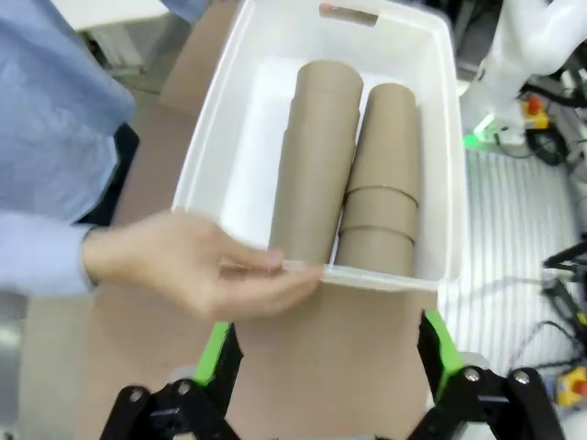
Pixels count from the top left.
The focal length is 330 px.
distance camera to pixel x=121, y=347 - 49.0 cm
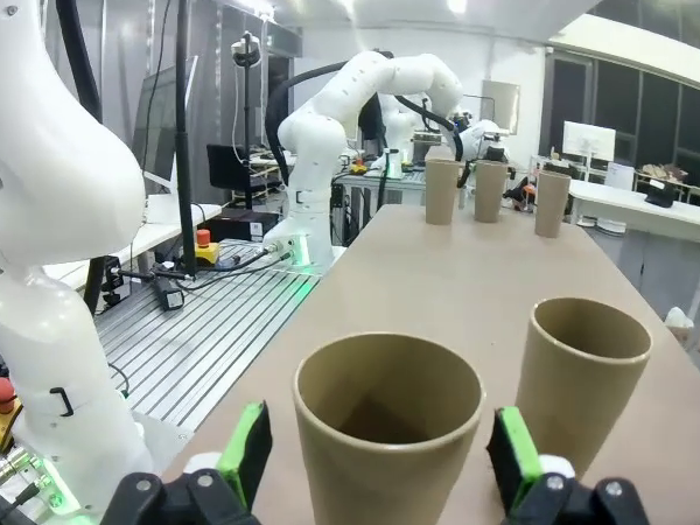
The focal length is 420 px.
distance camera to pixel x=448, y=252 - 84.6 cm
